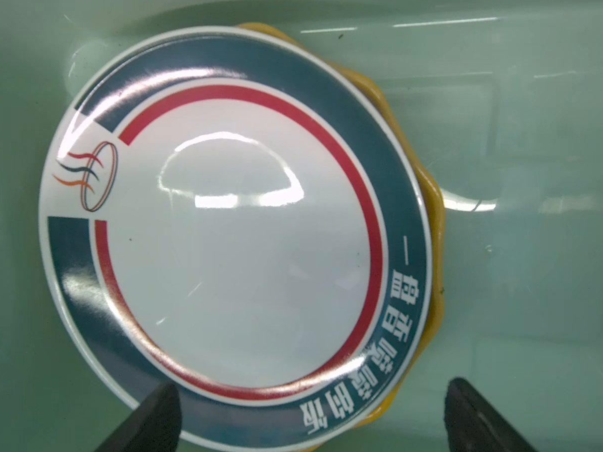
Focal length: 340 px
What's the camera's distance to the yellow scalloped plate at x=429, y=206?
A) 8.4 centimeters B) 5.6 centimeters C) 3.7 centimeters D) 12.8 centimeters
D) 12.8 centimeters

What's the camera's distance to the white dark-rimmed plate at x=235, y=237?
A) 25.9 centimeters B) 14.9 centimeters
B) 14.9 centimeters

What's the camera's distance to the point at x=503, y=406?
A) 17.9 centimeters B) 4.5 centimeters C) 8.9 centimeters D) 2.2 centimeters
A) 17.9 centimeters

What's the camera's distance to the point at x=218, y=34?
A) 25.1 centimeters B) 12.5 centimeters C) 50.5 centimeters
B) 12.5 centimeters

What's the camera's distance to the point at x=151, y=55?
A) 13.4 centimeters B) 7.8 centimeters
A) 13.4 centimeters

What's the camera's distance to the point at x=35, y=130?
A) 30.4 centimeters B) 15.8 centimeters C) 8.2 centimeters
B) 15.8 centimeters

